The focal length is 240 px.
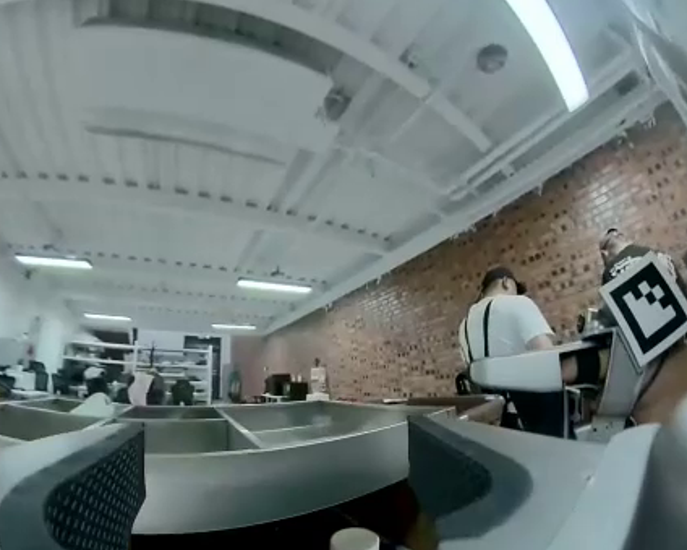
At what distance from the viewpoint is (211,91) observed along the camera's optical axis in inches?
42.91

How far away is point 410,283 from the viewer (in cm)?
326.9

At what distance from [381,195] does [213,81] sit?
6.762ft

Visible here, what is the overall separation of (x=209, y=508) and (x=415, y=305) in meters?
3.13

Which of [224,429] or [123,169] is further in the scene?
[123,169]

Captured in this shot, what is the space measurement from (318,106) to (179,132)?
0.93 meters

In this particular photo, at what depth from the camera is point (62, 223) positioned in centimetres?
181.5

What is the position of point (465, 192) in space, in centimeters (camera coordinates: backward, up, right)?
(-245.5, 84.3, 126.2)

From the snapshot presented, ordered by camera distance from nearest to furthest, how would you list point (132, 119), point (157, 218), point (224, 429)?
point (224, 429)
point (132, 119)
point (157, 218)

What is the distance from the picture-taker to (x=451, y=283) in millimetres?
2794

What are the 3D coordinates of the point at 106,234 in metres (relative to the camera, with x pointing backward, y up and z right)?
(-2.303, 0.648, -3.099)

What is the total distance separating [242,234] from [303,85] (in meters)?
2.21

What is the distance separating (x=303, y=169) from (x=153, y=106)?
139.9 cm

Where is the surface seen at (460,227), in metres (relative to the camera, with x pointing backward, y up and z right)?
(-2.789, 0.541, 1.346)

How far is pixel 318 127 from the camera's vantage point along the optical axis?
148.9 cm

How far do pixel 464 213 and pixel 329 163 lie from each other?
5.143 ft

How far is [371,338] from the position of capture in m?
3.58

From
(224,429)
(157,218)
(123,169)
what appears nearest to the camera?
(224,429)

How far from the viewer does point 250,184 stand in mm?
2264

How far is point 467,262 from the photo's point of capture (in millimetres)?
2686

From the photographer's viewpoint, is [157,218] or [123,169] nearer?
[123,169]

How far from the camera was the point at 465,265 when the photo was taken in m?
2.70
